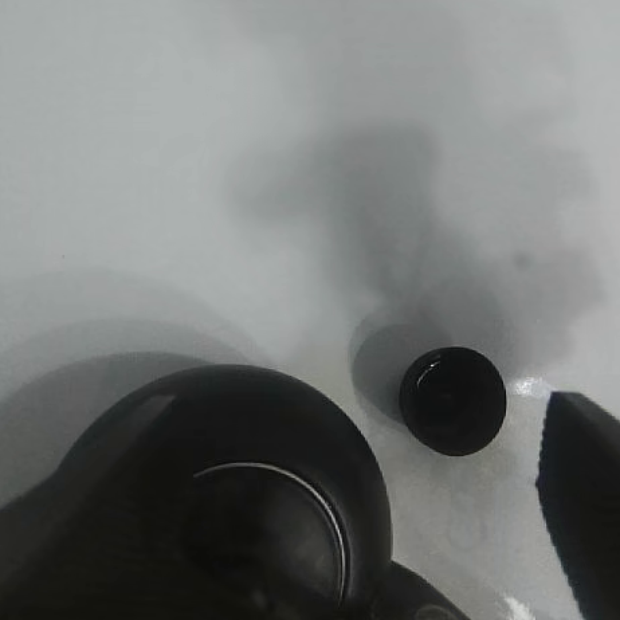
* **the cup at pixel (454,400) width (real):** 0.058m
* **the kettle at pixel (243,486) depth value:** 0.242m
* **the cup at pixel (454,400) depth (from camera):** 0.349m
